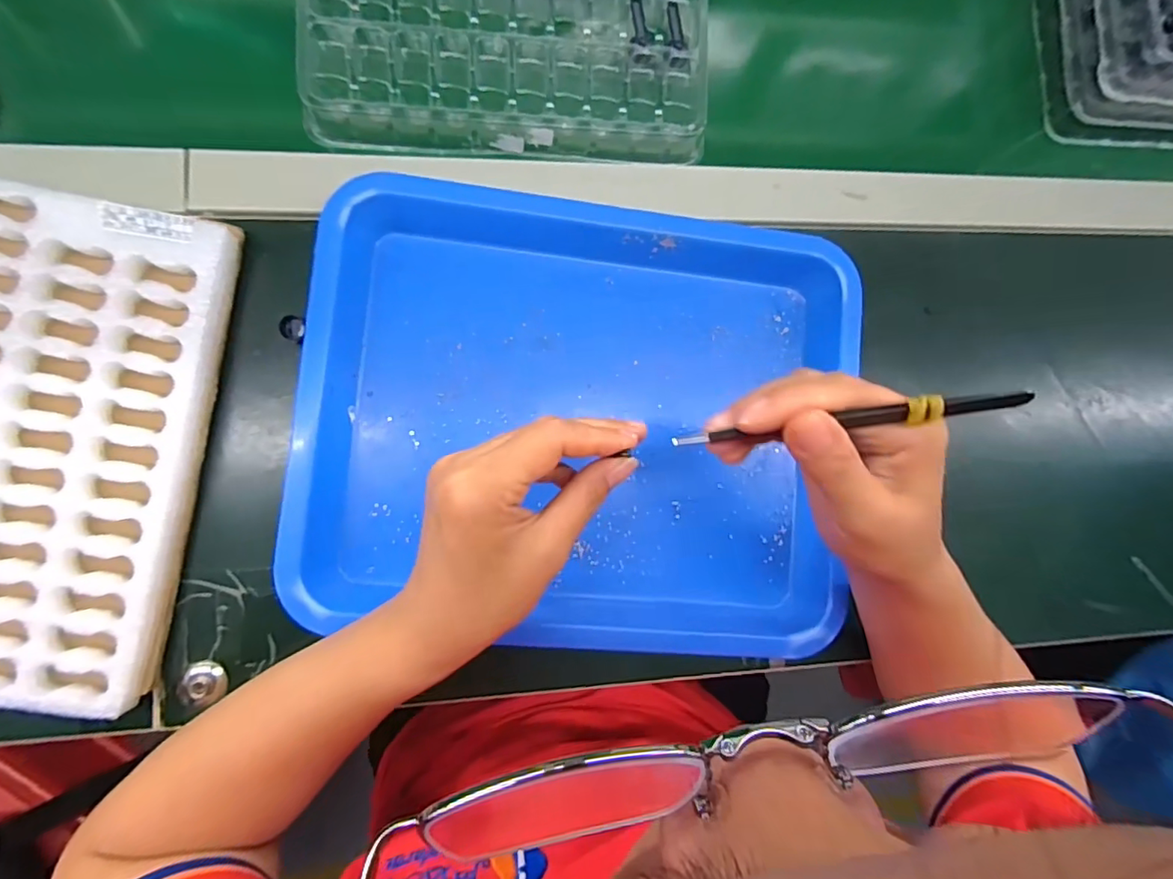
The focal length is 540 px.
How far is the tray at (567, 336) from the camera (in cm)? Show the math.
Endpoints: (298, 372), (858, 372)
Physical span ~ 34.3 cm
Span in the image = 858 - 298 = 560 px
Distance = focal length * physical span / span in the image = 540 * 34.3 / 560 = 33.1 cm
